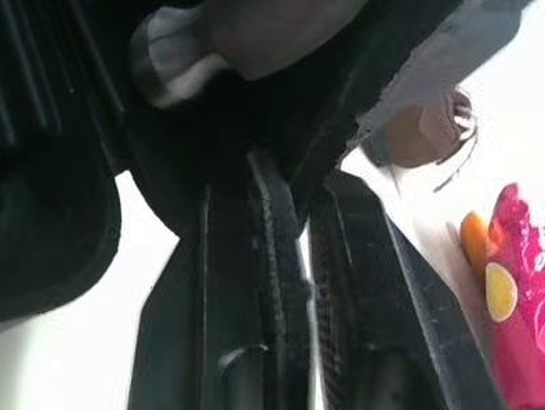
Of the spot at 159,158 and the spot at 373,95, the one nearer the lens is the spot at 373,95.
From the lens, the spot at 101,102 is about 11.0 centimetres away.
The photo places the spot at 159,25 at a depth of 9.9 centimetres.
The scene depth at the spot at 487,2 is 6.1 centimetres.
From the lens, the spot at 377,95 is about 6.8 centimetres away.
